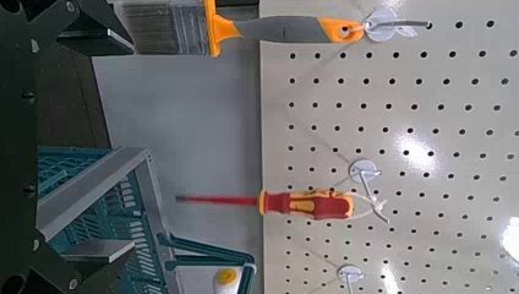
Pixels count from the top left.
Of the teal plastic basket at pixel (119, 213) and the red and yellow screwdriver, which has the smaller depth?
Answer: red and yellow screwdriver
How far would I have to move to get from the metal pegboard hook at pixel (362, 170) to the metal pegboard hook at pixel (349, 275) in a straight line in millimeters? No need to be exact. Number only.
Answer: 177
